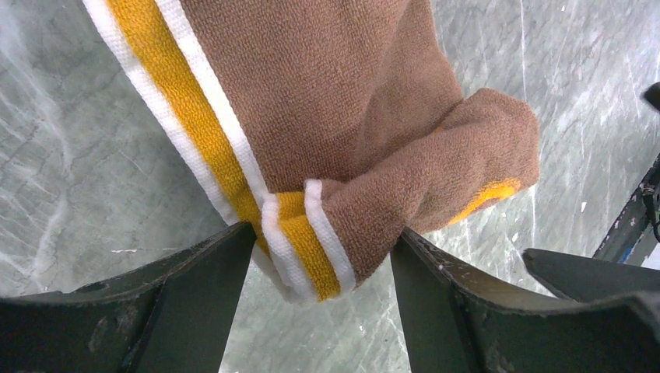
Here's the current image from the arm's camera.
* **far object the surface at <638, 152> vs the surface at <189, 23>:** surface at <638, 152>
* **distance camera to the surface at <651, 206> (cm):** 39.2
* **closer to camera (the surface at <591, 224> vs the surface at <327, 132>):** surface at <327, 132>
* **the surface at <44, 322> distance from the surface at <95, 326> (cm):** 0.9
* **depth to the surface at <95, 326> (cm):** 5.4
